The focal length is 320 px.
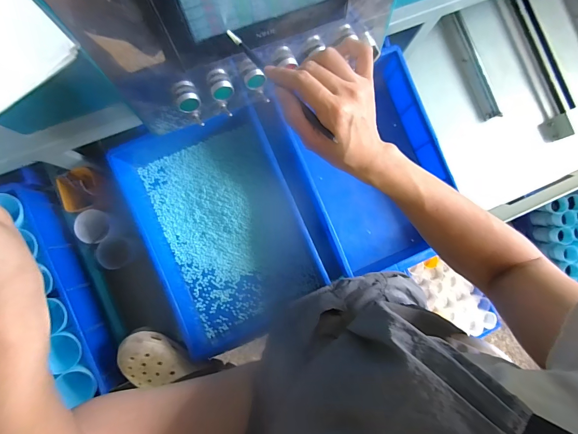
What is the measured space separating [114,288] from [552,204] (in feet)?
4.50

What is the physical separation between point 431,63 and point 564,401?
2.622 ft

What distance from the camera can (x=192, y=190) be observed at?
2.216ft

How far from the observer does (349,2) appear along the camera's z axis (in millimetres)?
371

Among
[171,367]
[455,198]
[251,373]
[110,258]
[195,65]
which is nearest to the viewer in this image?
[455,198]

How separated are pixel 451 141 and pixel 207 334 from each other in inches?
29.01

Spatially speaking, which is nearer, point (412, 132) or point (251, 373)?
point (251, 373)

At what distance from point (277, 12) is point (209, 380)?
0.43 m

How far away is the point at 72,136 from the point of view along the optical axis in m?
0.53

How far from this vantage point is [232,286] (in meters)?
0.67

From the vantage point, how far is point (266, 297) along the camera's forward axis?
2.238ft

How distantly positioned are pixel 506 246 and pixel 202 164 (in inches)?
21.97

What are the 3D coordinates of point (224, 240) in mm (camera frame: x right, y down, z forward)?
(-128, 47, 667)

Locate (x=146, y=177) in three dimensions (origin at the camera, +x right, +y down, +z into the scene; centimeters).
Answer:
(-28.5, -7.9, 67.7)

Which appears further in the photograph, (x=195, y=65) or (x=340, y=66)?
(x=195, y=65)

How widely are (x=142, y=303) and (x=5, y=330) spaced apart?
1.558ft

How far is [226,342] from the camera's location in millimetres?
661

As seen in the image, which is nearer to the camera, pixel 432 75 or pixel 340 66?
pixel 340 66

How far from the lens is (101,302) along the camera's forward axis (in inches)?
25.24

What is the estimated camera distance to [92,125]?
0.52 metres

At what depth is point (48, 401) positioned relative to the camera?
214 mm

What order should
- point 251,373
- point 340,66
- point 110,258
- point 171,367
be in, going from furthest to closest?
point 110,258, point 171,367, point 251,373, point 340,66

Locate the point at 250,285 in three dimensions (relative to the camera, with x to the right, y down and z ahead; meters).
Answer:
(-0.078, 0.142, 0.677)
